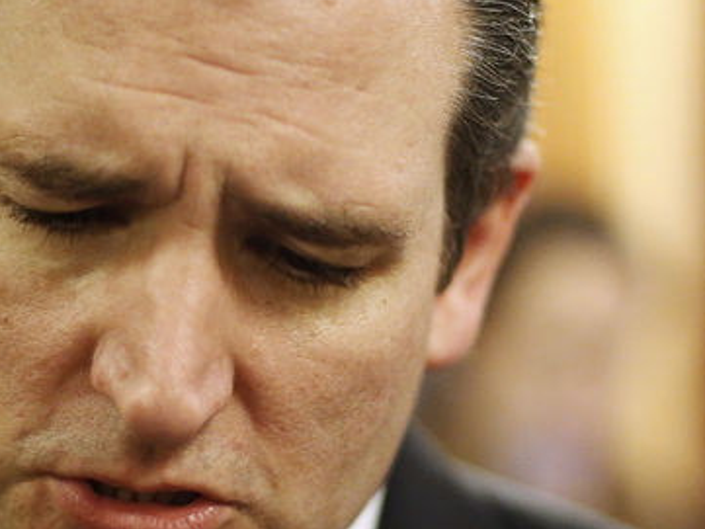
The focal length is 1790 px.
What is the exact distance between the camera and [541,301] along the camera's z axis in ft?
10.4

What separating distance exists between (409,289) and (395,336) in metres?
0.03

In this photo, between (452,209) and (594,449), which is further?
(594,449)

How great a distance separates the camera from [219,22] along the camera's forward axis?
922mm

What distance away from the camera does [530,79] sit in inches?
45.9

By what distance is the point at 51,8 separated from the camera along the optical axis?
952 millimetres

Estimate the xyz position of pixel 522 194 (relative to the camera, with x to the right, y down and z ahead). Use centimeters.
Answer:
(11, -5, 118)

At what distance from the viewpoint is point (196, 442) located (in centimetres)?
93

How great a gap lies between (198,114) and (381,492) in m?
0.44

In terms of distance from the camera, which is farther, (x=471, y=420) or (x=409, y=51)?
(x=471, y=420)

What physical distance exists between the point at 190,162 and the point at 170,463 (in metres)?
0.15

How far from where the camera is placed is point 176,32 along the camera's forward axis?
92 centimetres

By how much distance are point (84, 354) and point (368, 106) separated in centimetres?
20

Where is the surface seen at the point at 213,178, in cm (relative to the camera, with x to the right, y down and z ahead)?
(-7, -4, 91)

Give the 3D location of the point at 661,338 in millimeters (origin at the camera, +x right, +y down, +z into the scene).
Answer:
(1107, 266, 6377)

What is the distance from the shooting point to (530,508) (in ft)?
4.39

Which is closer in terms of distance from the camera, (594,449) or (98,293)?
(98,293)

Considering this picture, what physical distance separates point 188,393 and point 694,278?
624 cm

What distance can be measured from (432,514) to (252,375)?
35 cm

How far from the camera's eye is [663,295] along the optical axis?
6.58m

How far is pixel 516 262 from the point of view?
3.22 m
